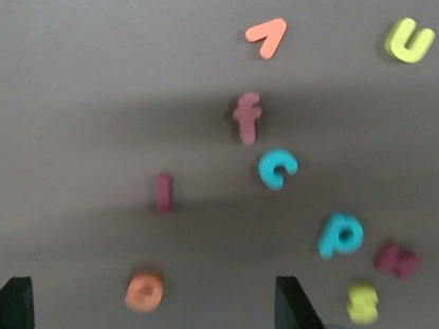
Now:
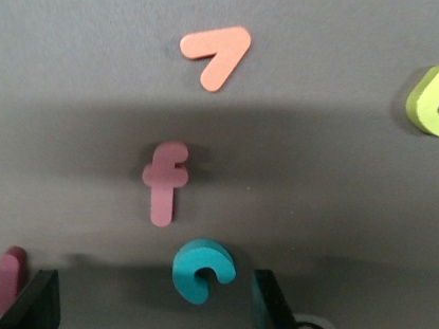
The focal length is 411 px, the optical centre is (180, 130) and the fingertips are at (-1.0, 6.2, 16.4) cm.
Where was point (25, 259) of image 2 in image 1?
[172, 179]
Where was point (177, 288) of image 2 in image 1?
[263, 181]
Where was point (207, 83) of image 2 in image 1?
[264, 54]
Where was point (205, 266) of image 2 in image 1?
[279, 165]
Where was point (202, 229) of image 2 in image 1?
[274, 143]
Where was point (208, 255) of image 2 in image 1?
[280, 157]
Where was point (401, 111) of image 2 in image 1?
[383, 51]
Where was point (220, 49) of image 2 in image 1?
[269, 33]
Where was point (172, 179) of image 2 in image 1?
[252, 114]
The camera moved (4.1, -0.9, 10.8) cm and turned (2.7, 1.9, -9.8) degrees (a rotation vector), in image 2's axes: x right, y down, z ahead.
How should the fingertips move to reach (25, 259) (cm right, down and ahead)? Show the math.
In image 1: (172, 179)
Lens distortion: small
Corrected for the turn = (172, 179) rotated by (-2.7, -1.9, 9.8) degrees = (148, 195)
Parallax in x = 148 − 25 = 123 px
Pixels from centre = 148 − 180 = -32 px
Depth = (focal length × move right − pixels from centre × move ahead) ÷ parallax = (411 × 4.1 − (-32) × 10.8) ÷ 123 = (1685.1 − (-345.6)) ÷ 123 = 2030.7 ÷ 123 = 16.5 cm
Right of the camera = (x − centre x) × depth ÷ focal length = (25 − 180) × 16.5 ÷ 411 = -6.2 cm
Down from the camera = (y − centre y) × depth ÷ focal length = (259 − 130) × 16.5 ÷ 411 = 5.2 cm
From the fingertips = (right, down, depth) − fingertips = (-6.2, 5.2, 16.5) − (-1.0, 6.2, 16.4) = (-5.2, -1.0, 0.1) cm
Between the fingers? no
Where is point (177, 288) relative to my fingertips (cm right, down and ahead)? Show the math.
In image 1: (263, 181)
Lens distortion: small
Corrected for the turn = (263, 181) rotated by (-2.7, -1.9, 9.8) degrees = (238, 213)
Parallax in y = 213 − 288 = -75 px
Pixels from centre = 213 − 130 = 83 px
Depth = (focal length × move down − pixels from centre × move ahead) ÷ parallax = (411 × (-0.9) − 83 × 10.8) ÷ (-75) = (-369.9 − 896.4) ÷ (-75) = -1266.3 ÷ (-75) = 16.9 cm
Right of the camera = (x − centre x) × depth ÷ focal length = (177 − 180) × 16.9 ÷ 411 = -0.1 cm
Down from the camera = (y − centre y) × depth ÷ focal length = (288 − 130) × 16.9 ÷ 411 = 6.5 cm
From the fingertips = (right, down, depth) − fingertips = (-0.1, 6.5, 16.9) − (-1.0, 6.2, 16.4) = (0.9, 0.3, 0.5) cm
Between the fingers? yes
